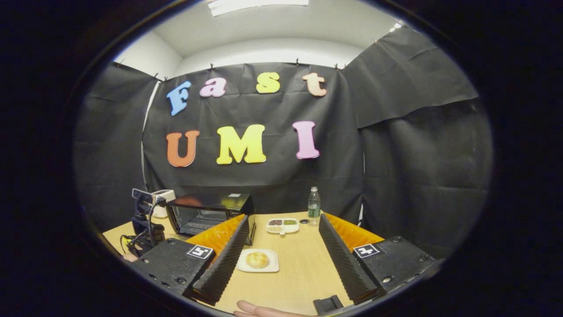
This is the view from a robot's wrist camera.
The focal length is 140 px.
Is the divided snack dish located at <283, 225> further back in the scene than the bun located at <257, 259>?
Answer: Yep.
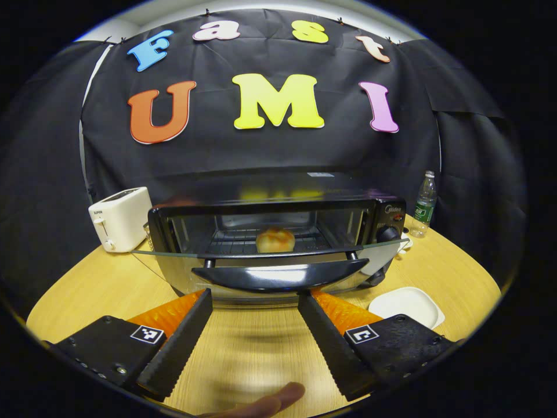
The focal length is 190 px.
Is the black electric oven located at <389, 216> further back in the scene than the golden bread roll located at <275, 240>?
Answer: Nope.
